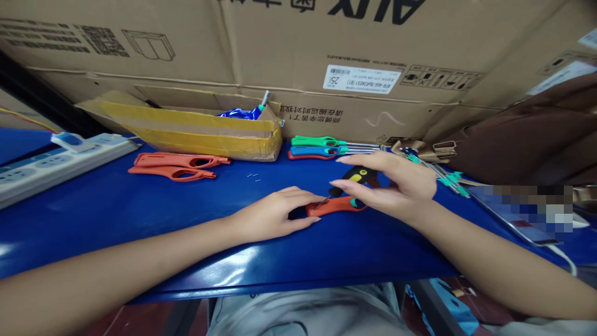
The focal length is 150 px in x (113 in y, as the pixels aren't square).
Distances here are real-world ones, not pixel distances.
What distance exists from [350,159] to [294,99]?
0.268 meters

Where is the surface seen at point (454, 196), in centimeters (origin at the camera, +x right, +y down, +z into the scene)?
(35.5, 8.7, 35.3)

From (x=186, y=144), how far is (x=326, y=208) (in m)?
0.312

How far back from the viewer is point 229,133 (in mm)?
262

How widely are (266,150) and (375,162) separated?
230 millimetres

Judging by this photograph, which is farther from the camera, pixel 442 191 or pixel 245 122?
pixel 442 191

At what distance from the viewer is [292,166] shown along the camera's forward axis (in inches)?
14.40

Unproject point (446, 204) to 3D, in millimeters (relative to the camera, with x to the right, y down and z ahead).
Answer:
(340, 113, 355)

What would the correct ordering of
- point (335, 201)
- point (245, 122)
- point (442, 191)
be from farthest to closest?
point (442, 191) → point (335, 201) → point (245, 122)

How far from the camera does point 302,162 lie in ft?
1.238

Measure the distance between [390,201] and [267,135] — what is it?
233 millimetres

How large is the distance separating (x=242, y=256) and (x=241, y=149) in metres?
0.237

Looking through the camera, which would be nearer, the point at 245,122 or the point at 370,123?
the point at 245,122

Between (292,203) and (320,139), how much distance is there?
273mm

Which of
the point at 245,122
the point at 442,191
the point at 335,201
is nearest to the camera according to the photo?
the point at 245,122

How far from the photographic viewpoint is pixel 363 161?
138mm

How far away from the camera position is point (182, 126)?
0.821 ft

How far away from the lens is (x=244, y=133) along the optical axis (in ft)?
0.863

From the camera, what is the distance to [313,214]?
255mm

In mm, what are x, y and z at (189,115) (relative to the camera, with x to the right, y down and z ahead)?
(-177, -109, 234)

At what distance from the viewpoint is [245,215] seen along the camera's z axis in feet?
0.672

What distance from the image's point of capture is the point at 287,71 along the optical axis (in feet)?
0.894

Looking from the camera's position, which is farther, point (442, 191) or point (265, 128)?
point (442, 191)
